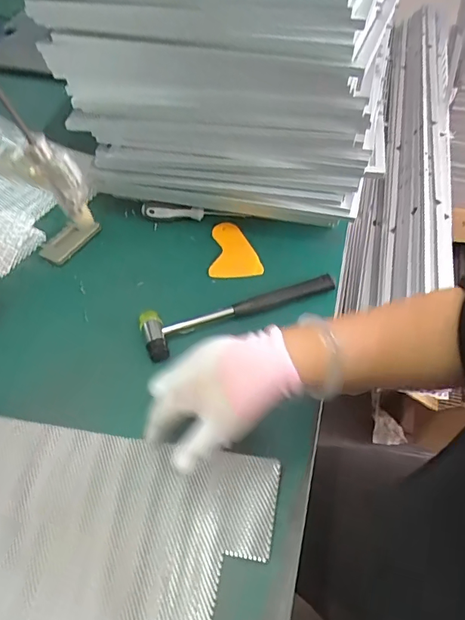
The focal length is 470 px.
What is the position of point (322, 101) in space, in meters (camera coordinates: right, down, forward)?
(0.090, -0.208, 0.469)

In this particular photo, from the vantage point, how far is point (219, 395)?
1.315 feet

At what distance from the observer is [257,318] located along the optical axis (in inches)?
22.47

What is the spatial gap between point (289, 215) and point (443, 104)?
0.744 meters

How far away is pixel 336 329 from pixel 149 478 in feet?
0.766

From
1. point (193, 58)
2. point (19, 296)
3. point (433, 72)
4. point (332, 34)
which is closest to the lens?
point (332, 34)

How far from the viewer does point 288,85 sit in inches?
17.90

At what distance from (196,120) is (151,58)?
0.078 m

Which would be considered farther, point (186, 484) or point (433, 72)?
point (433, 72)

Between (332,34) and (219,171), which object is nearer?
(332,34)

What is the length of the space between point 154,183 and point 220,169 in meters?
0.094

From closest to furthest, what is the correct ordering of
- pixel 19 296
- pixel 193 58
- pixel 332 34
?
1. pixel 332 34
2. pixel 193 58
3. pixel 19 296

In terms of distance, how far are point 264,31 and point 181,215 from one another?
294mm

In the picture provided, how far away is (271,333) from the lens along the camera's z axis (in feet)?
1.381

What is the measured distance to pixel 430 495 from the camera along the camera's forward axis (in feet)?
1.159

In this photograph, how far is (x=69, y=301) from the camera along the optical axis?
602 millimetres

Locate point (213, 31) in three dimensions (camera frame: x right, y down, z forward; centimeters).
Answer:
(-1.7, -24.6, 41.6)

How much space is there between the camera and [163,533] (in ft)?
1.431

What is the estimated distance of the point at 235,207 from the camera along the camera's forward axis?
612mm

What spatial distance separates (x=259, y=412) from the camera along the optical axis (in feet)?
1.304

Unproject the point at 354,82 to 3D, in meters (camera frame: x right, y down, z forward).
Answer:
(0.115, -0.215, 0.443)

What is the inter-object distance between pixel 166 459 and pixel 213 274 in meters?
0.251

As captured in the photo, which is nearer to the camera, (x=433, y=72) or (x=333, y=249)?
(x=333, y=249)
